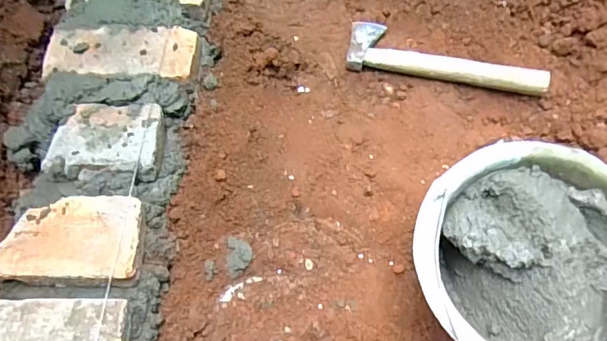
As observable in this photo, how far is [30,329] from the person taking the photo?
55.6 cm

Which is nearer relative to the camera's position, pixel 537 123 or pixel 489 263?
pixel 489 263

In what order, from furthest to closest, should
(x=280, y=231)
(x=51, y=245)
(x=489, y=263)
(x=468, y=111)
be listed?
(x=468, y=111) > (x=280, y=231) > (x=51, y=245) > (x=489, y=263)

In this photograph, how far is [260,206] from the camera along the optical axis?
684 mm

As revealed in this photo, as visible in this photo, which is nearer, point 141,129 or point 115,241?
point 115,241

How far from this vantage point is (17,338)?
551 mm

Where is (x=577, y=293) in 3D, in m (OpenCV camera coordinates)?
(0.278, 0.125, 0.491)

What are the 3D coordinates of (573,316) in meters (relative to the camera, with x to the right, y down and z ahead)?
(0.270, 0.146, 0.484)

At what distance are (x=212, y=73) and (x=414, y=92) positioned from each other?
0.326 meters

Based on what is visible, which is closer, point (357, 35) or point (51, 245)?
point (51, 245)

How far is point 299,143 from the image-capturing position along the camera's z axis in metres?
0.721

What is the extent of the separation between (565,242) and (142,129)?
0.549 metres

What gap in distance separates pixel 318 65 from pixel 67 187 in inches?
16.38

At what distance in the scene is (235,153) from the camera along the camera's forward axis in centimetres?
68.6

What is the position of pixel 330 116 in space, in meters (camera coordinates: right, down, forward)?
(0.042, -0.085, 0.764)

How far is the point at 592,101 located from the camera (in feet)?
2.470

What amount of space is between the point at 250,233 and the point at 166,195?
0.129m

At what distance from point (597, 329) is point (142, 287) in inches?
20.23

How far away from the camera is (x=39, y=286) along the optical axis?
0.616m

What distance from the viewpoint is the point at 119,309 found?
0.567m

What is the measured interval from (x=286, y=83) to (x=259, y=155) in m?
0.148

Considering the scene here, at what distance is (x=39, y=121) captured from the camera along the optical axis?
734 millimetres

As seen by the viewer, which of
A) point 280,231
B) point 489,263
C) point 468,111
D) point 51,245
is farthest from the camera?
point 468,111
